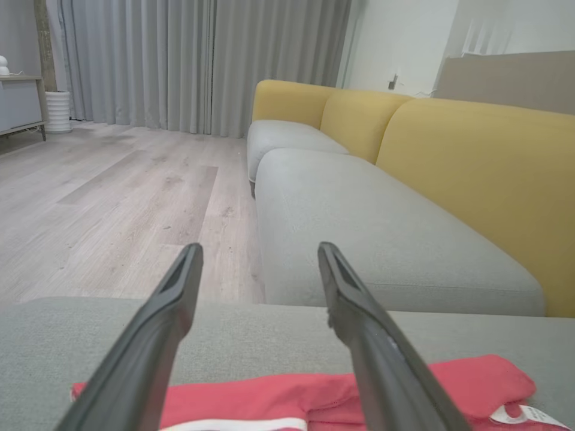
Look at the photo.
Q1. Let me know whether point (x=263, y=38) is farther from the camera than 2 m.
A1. yep

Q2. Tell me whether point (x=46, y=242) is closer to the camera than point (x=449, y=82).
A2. yep

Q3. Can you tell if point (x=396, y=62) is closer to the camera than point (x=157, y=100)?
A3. yep

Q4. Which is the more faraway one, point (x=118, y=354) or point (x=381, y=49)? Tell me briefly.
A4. Point (x=381, y=49), I'd say.

